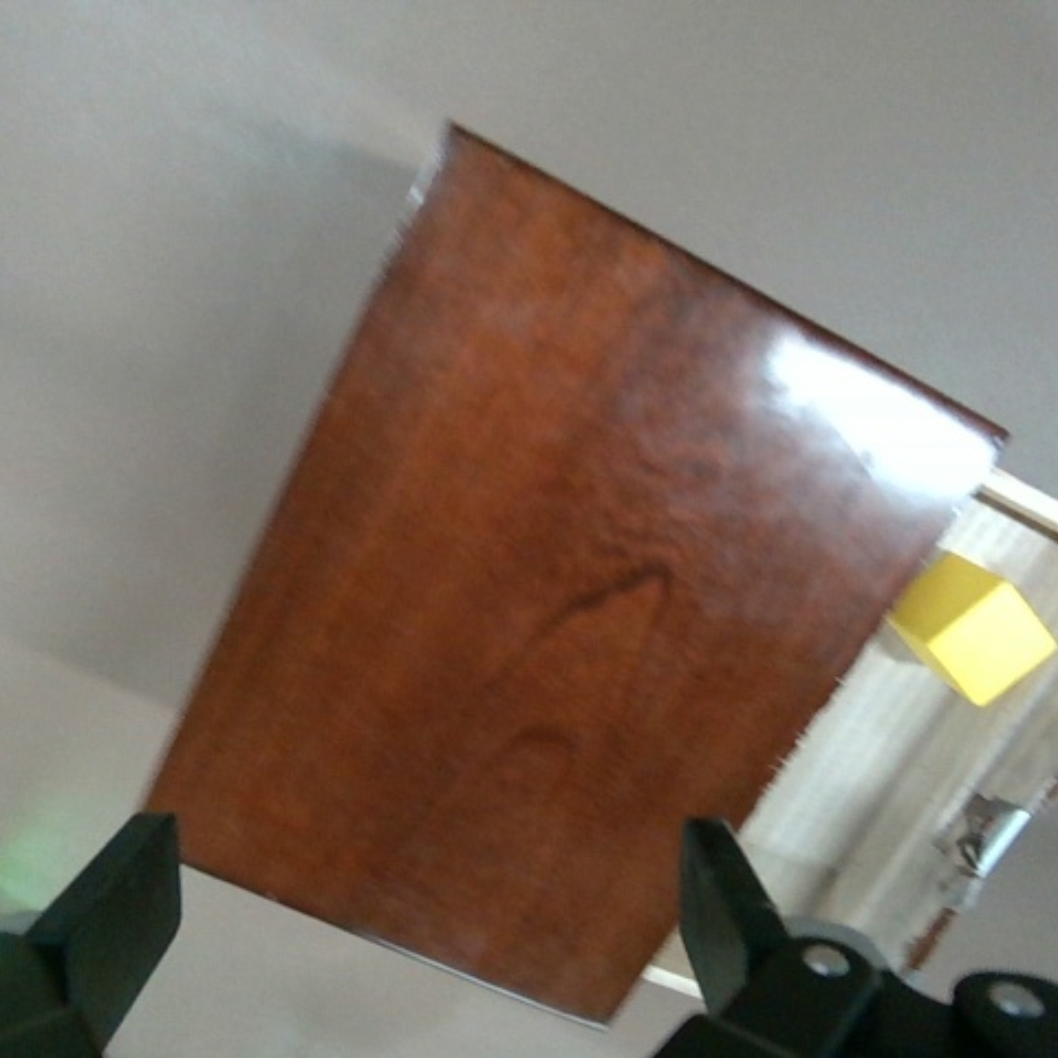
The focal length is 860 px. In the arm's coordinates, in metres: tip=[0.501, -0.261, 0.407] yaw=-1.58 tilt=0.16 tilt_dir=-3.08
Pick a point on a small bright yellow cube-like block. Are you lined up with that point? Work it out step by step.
Small bright yellow cube-like block: pixel (964, 618)
Spot straight below the gripper: (452, 568)
Gap right in the image ≈ 0.246 m
Gap up in the image ≈ -0.044 m
Image right, in the arm's axes = (cos(yaw), sin(yaw)) = (cos(-1.58), sin(-1.58)) = (-0.009, -1.000)
Image up, in the arm's axes = (-sin(yaw), cos(yaw)) = (1.000, -0.009)
Move = gap right × image right + gap up × image up = 0.246 × (-0.009, -1.000) + (-0.044) × (1.000, -0.009) = (-0.046, -0.246) m
Target = tip + move = (0.501, -0.261) + (-0.046, -0.246) = (0.455, -0.507) m
Distance to move = √((-0.046)² + (-0.246)²) = 0.250 m
Lined up (within 0.02 m)? 0.250 ≥ 0.02, so no
